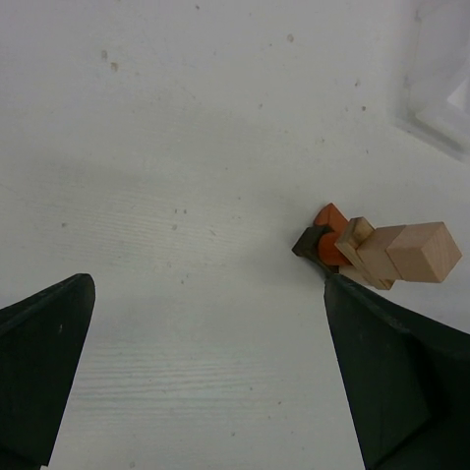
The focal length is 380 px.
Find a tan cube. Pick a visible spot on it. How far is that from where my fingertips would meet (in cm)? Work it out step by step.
Where the fingertips would meet: pixel (205, 300), depth ≈ 14.8 cm
Tan cube: pixel (424, 253), depth ≈ 25.6 cm
Forward = object depth - fingertip depth = 25.6 - 14.8 = 10.8 cm
Right of the fingertips ≈ 14.1 cm
Down from the fingertips ≈ -1.4 cm
Distance = √(forward² + right² + down²) = √(10.8² + 14.1² + (-1.4)²) = 17.8 cm
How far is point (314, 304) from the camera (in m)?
0.373
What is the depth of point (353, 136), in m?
0.409
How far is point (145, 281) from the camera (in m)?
0.304
